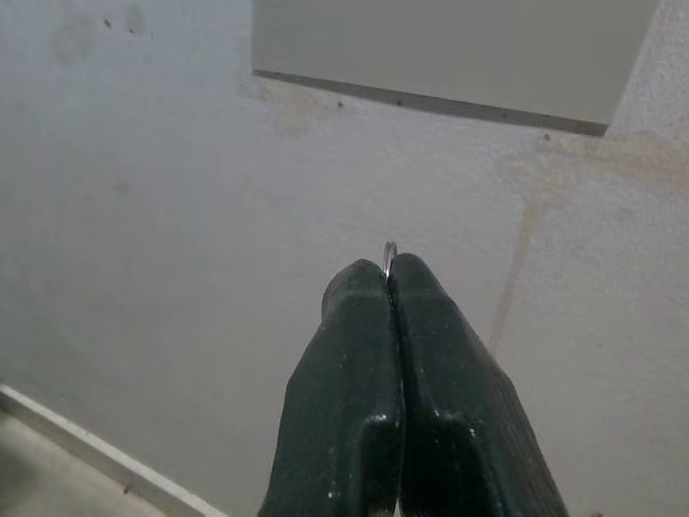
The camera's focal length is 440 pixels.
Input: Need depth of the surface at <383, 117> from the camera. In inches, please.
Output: 14 in
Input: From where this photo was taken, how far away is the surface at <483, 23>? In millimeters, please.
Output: 296 mm
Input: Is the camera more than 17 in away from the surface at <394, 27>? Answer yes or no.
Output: no
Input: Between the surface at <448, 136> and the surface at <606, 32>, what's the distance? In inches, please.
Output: 5 in
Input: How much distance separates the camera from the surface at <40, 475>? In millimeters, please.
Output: 832 mm
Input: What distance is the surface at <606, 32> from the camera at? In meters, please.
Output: 0.27 m
